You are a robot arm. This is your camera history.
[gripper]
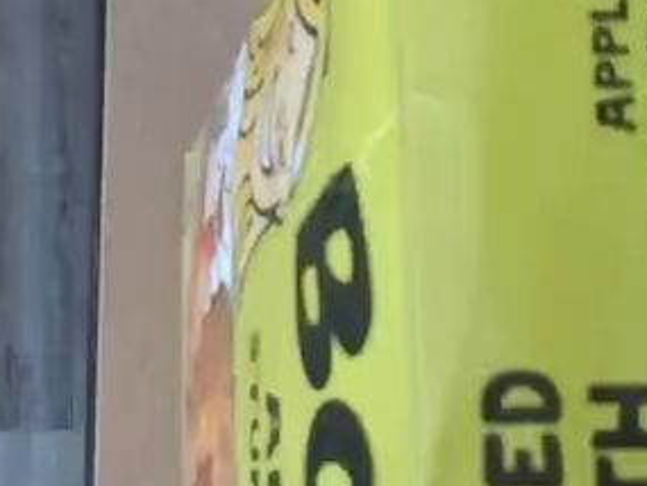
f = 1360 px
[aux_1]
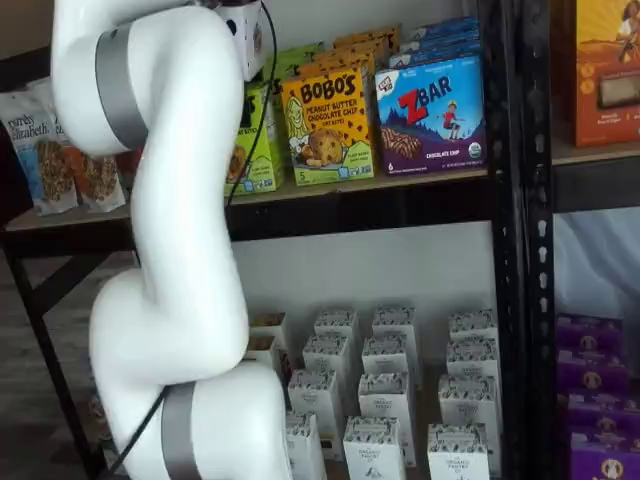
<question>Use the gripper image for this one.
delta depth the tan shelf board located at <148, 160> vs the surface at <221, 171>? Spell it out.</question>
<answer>six centimetres</answer>
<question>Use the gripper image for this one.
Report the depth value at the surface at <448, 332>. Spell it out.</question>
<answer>twelve centimetres</answer>
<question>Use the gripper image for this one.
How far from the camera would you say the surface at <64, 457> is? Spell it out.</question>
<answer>ninety-six centimetres</answer>
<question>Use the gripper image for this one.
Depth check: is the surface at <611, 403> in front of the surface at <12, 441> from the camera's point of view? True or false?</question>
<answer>true</answer>
